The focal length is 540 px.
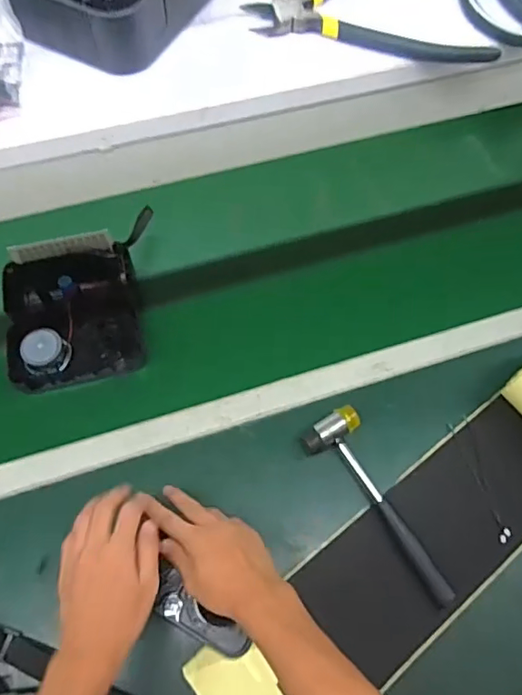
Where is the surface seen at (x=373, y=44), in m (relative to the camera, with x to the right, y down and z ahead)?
(0.068, -0.183, 0.316)

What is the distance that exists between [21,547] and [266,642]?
34.1 cm

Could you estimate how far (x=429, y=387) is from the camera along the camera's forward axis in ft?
2.472

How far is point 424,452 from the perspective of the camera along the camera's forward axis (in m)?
0.714

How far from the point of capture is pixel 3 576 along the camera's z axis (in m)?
0.651

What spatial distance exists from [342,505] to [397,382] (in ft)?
0.615

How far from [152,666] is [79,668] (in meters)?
0.299

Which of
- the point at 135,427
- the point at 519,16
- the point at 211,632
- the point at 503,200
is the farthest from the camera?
the point at 503,200

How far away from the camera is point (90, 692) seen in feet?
1.432

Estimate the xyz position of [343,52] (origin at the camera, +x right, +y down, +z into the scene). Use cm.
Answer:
(5.0, -17.9, 31.6)

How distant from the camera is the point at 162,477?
67.9cm

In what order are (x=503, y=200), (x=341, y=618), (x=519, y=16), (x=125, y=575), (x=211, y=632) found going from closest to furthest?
(x=519, y=16)
(x=125, y=575)
(x=211, y=632)
(x=341, y=618)
(x=503, y=200)

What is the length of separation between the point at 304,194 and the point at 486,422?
1.567ft

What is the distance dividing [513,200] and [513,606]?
2.035 ft

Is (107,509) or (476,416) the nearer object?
(107,509)

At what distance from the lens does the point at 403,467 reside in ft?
2.299

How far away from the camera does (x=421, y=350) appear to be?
77.1 cm

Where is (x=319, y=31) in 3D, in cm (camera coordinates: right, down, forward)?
(3.5, -19.1, 31.5)

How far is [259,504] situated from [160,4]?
0.555 m

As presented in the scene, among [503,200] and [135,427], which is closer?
[135,427]

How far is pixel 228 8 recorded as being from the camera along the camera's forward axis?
32.3 cm

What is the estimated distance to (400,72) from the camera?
1.045ft
